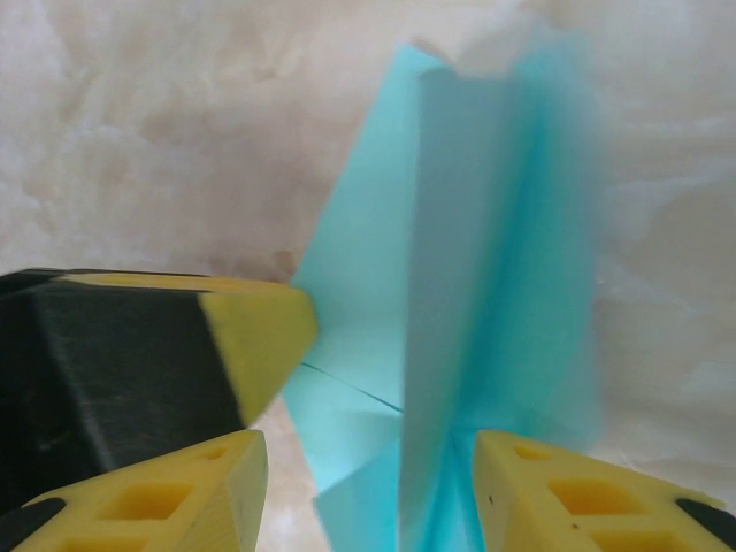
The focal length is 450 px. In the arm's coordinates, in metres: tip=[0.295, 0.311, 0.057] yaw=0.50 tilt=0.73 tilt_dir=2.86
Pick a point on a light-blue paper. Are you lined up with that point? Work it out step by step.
Light-blue paper: at (445, 270)
Going straight down, the gripper lands at: (450, 407)
Gap right in the picture ≈ 0.000 m
Gap up in the picture ≈ 0.040 m
Picture right, in the arm's axes = (cos(yaw), sin(yaw)) = (cos(0.50), sin(0.50)) = (0.878, 0.479)
Picture up, in the arm's axes = (-sin(yaw), cos(yaw)) = (-0.479, 0.878)
Move = gap right × picture right + gap up × picture up = 0.000 × (0.878, 0.479) + 0.040 × (-0.479, 0.878) = (-0.019, 0.035) m
New position = tip + move = (0.295, 0.311) + (-0.019, 0.035) = (0.276, 0.346) m
Length of the move = √((-0.019)² + 0.035²) = 0.040 m
Lined up (within 0.02 m)? 0.040 ≥ 0.02, so no
